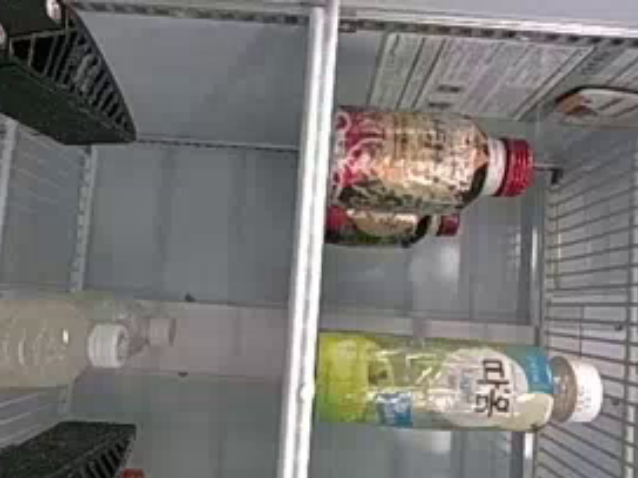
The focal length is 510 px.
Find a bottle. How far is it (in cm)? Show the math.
Pixel: (397, 380)
Edge pixels: (456, 428), (462, 342)
Apparent span = √((462 - 456)² + (428 - 342)²) = 86 px
Real span ≈ 5.2 cm
Distance from the camera = focal length · real span / apparent span = 510 · 5.2 / 86 = 30.8 cm
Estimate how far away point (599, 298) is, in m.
0.530
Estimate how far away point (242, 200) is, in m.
0.635
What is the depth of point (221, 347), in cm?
61.5
